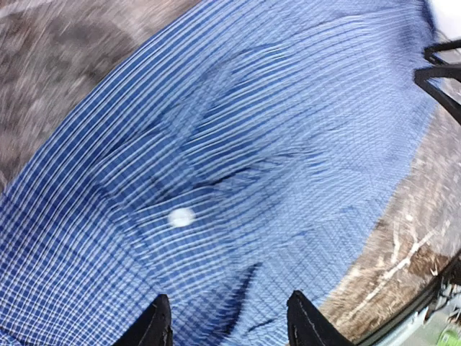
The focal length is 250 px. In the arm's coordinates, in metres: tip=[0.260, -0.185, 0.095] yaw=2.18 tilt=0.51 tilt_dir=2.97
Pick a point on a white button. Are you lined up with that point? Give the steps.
White button: at (180, 217)
Where the gripper would land: (191, 252)
Offset right in the picture ≈ -0.005 m
Offset up in the picture ≈ 0.023 m
Picture right, in the arm's axes = (cos(yaw), sin(yaw)) = (cos(2.18), sin(2.18)) = (-0.572, 0.820)
Picture up, in the arm's axes = (-sin(yaw), cos(yaw)) = (-0.820, -0.572)
Move = offset right × picture right + offset up × picture up = -0.005 × (-0.572, 0.820) + 0.023 × (-0.820, -0.572) = (-0.016, -0.017) m
New position = tip + move = (0.260, -0.185) + (-0.016, -0.017) = (0.244, -0.202) m
Length of the move = √((-0.016)² + (-0.017)²) = 0.023 m
Lined up (within 0.02 m)? 0.023 ≥ 0.02, so no
